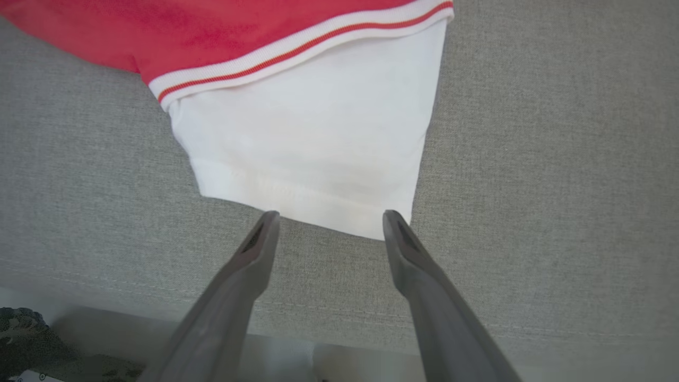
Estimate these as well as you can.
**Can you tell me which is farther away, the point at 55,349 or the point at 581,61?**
point at 55,349

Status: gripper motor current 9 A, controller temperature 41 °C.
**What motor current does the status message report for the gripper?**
The reported gripper motor current is 9 A.

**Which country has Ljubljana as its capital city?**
Ljubljana is the capital city of Slovenia.

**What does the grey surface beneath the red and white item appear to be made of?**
Woven fabric

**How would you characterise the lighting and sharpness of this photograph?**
The lighting is soft and somewhat dim towards the corners, and the image is slightly soft in focus.

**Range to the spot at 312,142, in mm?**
131

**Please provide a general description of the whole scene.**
A red and white piece of clothing with a striped trim lies on a grey, textured surface. Two dark gripper fingers extend into view from the bottom of the image, near the edge of the white fabric. A pale, smooth area and a dark patterned object are partly visible at the lower left.

